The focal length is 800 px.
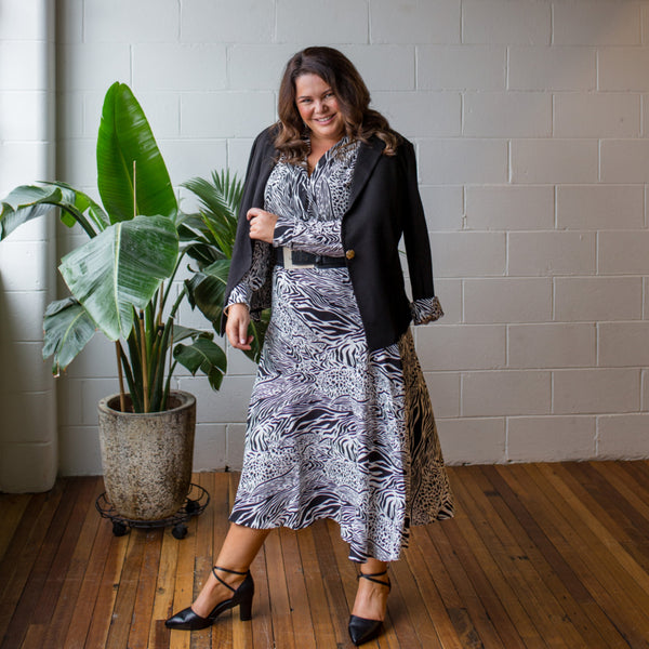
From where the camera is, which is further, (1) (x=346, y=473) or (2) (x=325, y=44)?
(2) (x=325, y=44)

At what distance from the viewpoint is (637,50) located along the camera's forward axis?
124 inches

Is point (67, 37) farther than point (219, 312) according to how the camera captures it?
Yes

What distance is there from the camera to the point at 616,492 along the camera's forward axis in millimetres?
3043

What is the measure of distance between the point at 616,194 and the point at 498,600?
178 centimetres

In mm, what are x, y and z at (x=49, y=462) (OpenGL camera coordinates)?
(-1046, -524, -3041)

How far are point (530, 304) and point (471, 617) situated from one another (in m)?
1.48

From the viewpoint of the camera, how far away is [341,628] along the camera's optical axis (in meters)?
2.10

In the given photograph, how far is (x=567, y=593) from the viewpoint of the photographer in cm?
228

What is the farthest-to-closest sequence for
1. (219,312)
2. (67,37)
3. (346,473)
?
(67,37), (219,312), (346,473)

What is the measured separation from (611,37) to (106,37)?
6.40 ft

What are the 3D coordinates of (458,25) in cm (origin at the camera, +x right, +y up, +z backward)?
(52, 116, -310)

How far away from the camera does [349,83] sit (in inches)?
77.4

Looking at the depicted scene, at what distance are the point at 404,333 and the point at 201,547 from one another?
1056 mm

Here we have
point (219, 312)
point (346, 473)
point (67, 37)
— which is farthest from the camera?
point (67, 37)

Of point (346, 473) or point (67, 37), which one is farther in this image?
point (67, 37)

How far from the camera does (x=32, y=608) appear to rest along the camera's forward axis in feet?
7.17

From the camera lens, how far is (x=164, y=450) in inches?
104

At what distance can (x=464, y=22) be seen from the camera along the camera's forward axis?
122 inches

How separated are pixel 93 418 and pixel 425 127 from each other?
1.74 m

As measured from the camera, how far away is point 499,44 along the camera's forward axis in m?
3.12

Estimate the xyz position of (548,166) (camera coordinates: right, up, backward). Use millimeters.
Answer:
(896, 632, -3195)

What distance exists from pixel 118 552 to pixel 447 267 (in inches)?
64.6
